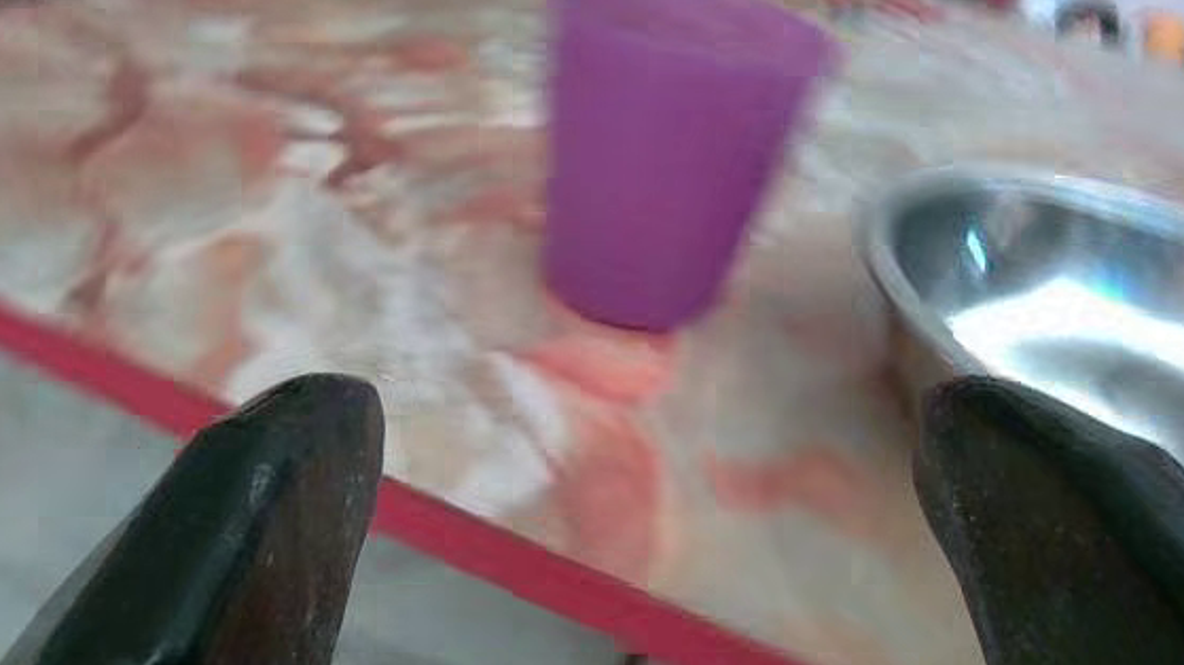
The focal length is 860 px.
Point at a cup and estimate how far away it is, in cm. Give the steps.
Location: (672, 145)
Endpoints: (549, 149), (780, 158)
Apparent size = √((780 - 549)² + (158 - 149)²) = 231 px
True size ≈ 5.9 cm
Distance = focal length × true size / apparent size = 860 × 5.9 / 231 = 22.0 cm
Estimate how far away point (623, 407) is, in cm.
21.6
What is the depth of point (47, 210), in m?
0.24
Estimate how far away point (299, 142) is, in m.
0.31
